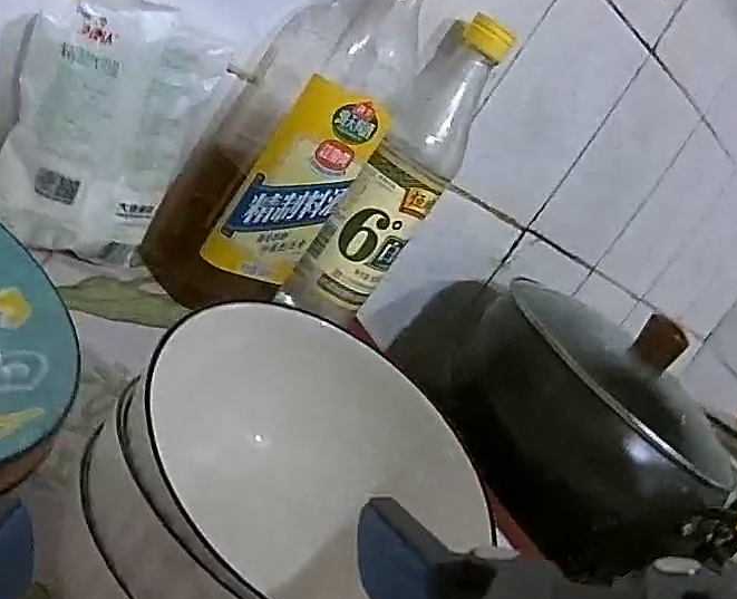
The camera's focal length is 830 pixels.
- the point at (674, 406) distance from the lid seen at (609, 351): 2.7 inches.
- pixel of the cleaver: Not in the image.
